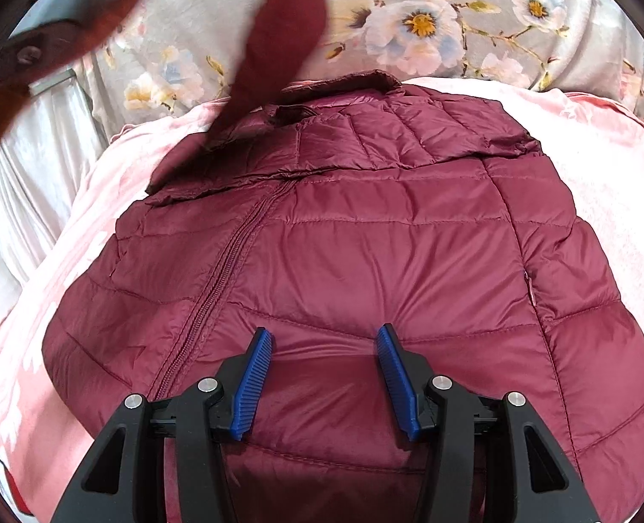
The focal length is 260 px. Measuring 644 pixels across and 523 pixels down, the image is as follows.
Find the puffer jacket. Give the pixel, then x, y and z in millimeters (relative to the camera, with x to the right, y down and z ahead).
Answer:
[366, 247], at (24, -8, 143)

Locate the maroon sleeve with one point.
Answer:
(281,38)

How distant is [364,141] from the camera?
243 mm

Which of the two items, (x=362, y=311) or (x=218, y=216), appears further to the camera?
(x=218, y=216)

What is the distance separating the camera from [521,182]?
0.153 metres

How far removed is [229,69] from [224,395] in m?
0.680

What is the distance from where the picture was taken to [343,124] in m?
0.278

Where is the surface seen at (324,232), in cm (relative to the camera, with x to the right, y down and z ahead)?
(0.2, -1.7, 15.6)

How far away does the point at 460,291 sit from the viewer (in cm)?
11.0

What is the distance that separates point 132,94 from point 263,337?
853 millimetres

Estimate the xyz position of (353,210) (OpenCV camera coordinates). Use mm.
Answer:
(19, -32, 162)

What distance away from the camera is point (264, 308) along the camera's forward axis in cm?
13.2

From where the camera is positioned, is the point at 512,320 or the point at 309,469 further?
the point at 512,320

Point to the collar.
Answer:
(349, 83)

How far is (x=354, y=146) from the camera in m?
0.237

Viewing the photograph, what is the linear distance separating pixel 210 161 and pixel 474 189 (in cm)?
29.0

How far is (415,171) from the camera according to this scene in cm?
19.2

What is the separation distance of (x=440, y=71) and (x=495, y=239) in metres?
0.547

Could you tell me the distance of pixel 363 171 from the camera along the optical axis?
206mm

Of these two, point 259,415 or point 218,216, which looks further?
point 218,216
